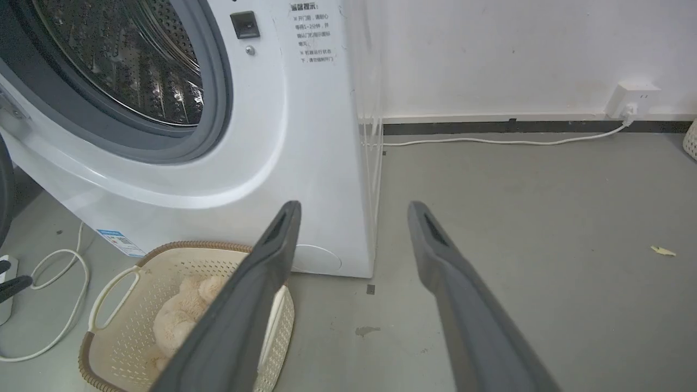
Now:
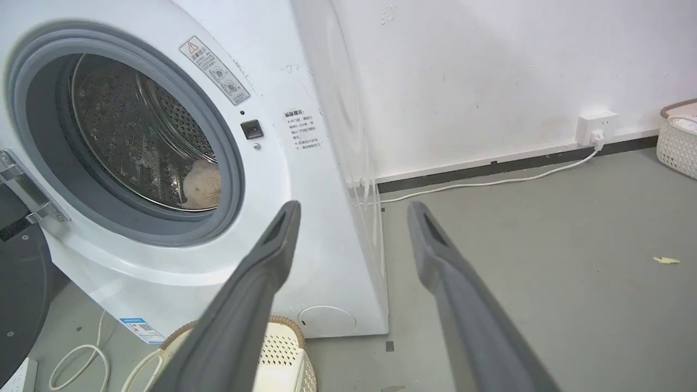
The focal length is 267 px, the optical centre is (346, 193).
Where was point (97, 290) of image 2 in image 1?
[69, 199]
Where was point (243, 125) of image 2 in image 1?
[233, 17]
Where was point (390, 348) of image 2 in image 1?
[371, 291]
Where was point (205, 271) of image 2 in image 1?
[186, 194]
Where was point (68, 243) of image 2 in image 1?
[30, 145]
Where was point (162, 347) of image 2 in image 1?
[139, 264]
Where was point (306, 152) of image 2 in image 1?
[314, 68]
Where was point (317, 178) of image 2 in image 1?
[323, 104]
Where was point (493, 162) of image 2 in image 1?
[512, 119]
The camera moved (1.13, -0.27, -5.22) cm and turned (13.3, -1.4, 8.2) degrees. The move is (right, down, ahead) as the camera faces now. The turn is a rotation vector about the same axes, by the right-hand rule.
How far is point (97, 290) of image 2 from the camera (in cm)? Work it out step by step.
In image 1: (69, 199)
Lens distortion: too large to triangulate
Estimated depth ≈ 52.7 cm
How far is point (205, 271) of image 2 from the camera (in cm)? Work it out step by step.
In image 1: (186, 194)
Lens distortion: small
Without the rotation = (186, 194) rotated by (-13.3, 1.4, -8.2) degrees = (195, 280)
Parallax in x = 195 − 205 = -10 px
Pixels from centre = 195 − 346 = -151 px
Depth = (focal length × move right − pixels from centre × move ahead) ÷ parallax = (267 × 1.13 − (-151) × (-5.22)) ÷ (-10) = (301.71 − 788.22) ÷ (-10) = -486.51 ÷ (-10) = 48.7 cm
